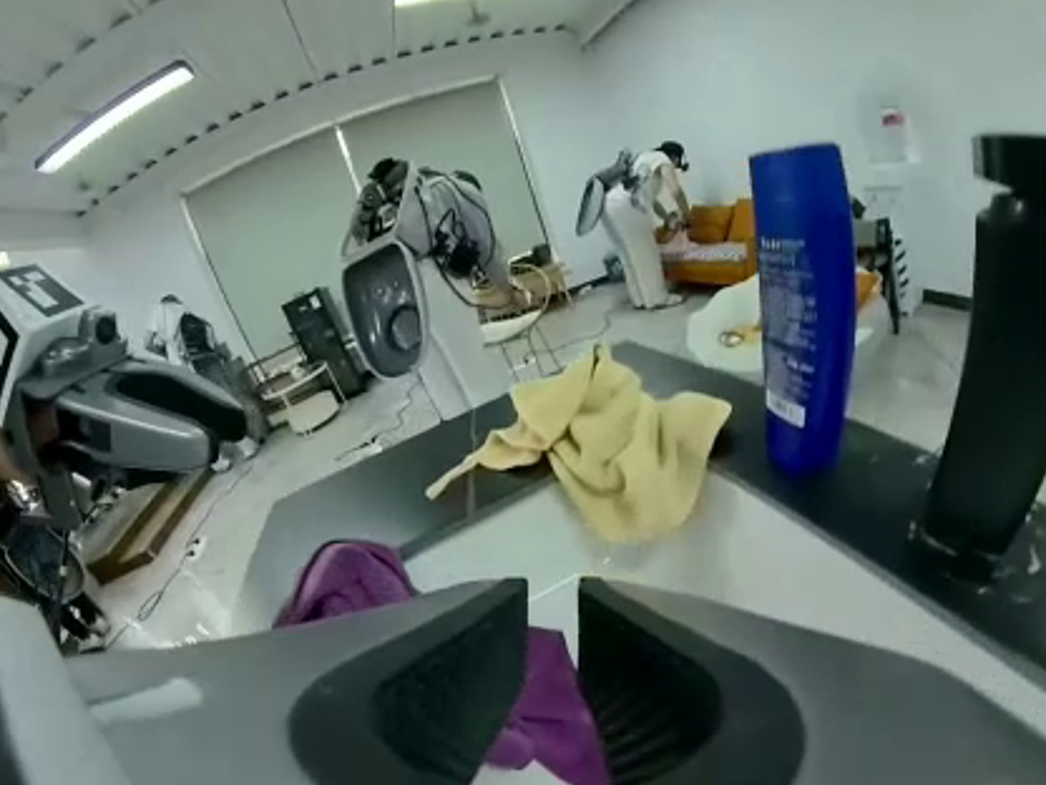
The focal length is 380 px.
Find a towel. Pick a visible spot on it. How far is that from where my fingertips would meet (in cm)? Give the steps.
Where the fingertips would meet: pixel (524, 572), depth ≈ 10.7 cm
Towel: pixel (629, 456), depth ≈ 27.1 cm
Ahead = object depth - fingertip depth = 27.1 - 10.7 = 16.4 cm
Right of the fingertips ≈ 6.7 cm
Down from the fingertips ≈ -0.7 cm
Distance = sqrt(ahead^2 + right^2 + down^2) = sqrt(16.4^2 + 6.7^2 + (-0.7)^2) = 17.7 cm
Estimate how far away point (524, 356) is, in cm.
298.7
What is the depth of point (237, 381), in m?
3.21
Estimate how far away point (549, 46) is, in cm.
339.6
